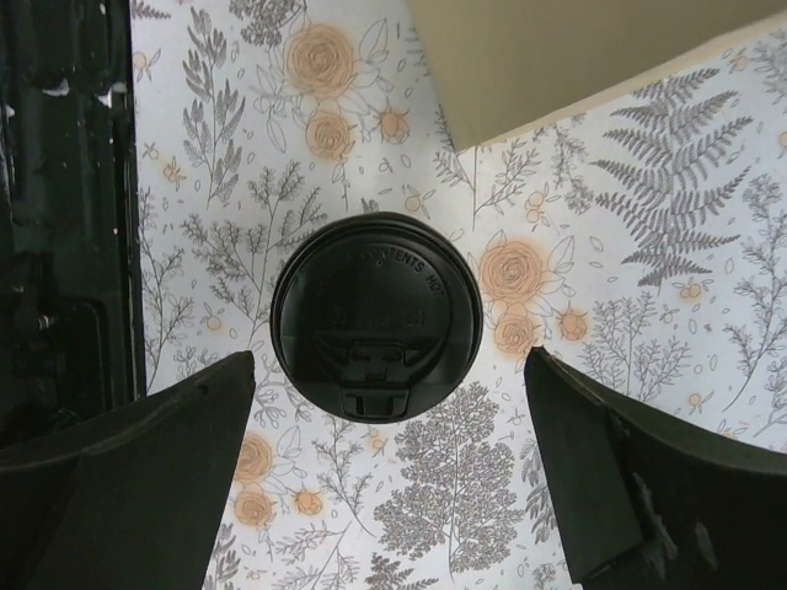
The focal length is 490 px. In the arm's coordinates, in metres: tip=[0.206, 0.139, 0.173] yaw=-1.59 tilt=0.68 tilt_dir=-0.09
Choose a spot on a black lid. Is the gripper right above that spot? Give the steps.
Black lid: pixel (375, 315)
Going straight down, the gripper lands at: (385, 328)
Gap right in the picture ≈ -0.004 m
Gap up in the picture ≈ 0.005 m
Picture right, in the arm's axes = (cos(yaw), sin(yaw)) = (cos(-1.59), sin(-1.59)) = (-0.019, -1.000)
Picture up, in the arm's axes = (-sin(yaw), cos(yaw)) = (1.000, -0.019)
Move = gap right × picture right + gap up × picture up = -0.004 × (-0.019, -1.000) + 0.005 × (1.000, -0.019) = (0.005, 0.004) m
Target = tip + move = (0.206, 0.139) + (0.005, 0.004) = (0.211, 0.143) m
Length of the move = √(0.005² + 0.004²) = 0.006 m
Lined up (within 0.02 m)? 0.006 < 0.02, so yes
